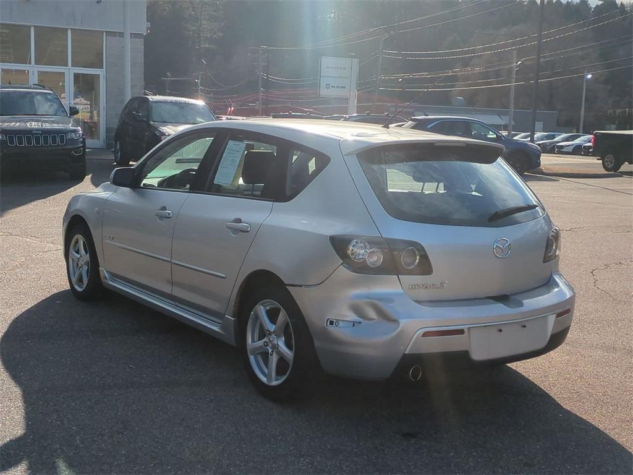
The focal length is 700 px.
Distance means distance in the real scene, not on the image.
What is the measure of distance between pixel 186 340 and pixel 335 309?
1.91 m

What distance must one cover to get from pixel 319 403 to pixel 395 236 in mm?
1132

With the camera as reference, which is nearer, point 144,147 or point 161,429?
point 161,429

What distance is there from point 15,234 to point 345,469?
6657 mm

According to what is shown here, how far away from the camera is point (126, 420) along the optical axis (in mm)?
3648

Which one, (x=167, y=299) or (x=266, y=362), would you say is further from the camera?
(x=167, y=299)

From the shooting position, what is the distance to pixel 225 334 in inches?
166

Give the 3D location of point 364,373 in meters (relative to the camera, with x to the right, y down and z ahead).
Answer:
(0.24, 0.67, 3.43)

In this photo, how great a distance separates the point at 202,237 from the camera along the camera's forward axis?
14.1 feet

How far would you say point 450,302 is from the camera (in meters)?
3.50

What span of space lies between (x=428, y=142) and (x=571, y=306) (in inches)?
48.5

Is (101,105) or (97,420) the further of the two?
(101,105)

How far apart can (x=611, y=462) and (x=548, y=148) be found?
52614mm

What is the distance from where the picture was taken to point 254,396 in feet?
13.1

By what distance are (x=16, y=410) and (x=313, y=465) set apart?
65.3 inches

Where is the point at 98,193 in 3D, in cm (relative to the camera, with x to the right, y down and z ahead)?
(-175, -35, 559)

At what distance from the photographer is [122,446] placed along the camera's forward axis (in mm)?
3354

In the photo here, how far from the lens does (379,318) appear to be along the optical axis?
3361mm

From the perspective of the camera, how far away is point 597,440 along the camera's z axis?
141 inches

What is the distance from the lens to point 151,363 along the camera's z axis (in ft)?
14.8

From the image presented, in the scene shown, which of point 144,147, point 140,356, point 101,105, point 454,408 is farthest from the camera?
point 101,105

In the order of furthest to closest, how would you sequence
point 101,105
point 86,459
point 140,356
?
point 101,105
point 140,356
point 86,459

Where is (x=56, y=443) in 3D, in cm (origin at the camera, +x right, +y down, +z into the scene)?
(-126, 100, 336)
